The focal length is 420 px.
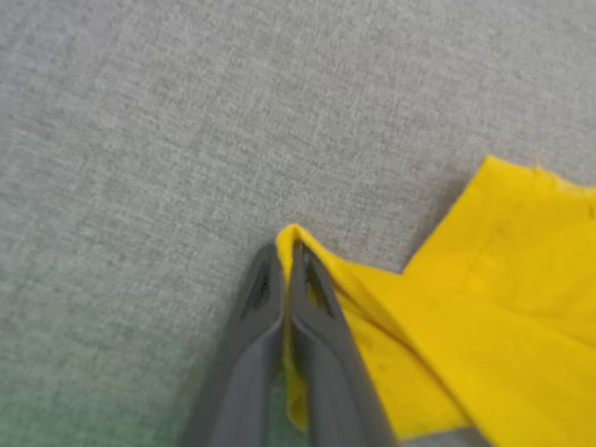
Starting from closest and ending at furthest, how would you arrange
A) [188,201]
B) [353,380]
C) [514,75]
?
1. [353,380]
2. [188,201]
3. [514,75]

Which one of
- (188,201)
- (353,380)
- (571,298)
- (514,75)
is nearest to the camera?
(353,380)

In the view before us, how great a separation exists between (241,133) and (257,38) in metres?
0.029

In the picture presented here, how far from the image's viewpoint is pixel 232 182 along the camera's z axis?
3.72 inches

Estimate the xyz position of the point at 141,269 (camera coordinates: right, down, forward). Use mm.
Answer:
(-33, 9, 84)

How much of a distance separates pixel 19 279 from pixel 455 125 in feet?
0.374

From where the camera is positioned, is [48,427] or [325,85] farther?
[325,85]

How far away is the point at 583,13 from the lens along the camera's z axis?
155mm

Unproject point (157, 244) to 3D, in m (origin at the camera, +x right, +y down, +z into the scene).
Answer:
(-0.030, 0.004, 0.086)

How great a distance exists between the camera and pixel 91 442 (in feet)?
0.244

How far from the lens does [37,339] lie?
7.6 cm

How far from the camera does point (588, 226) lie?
4.56 inches

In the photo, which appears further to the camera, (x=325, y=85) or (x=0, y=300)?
(x=325, y=85)

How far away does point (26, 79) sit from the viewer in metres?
0.087

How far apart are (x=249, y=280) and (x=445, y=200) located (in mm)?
58

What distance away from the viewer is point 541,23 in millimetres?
145

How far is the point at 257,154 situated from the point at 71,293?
0.167ft

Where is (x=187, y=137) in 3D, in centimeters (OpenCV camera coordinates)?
(-2.6, -2.0, 9.4)

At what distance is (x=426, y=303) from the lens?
9.9 centimetres

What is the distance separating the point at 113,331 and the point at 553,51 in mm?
159

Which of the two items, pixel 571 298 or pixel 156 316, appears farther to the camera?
pixel 571 298

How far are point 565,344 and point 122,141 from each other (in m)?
0.117

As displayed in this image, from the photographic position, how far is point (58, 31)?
93 millimetres
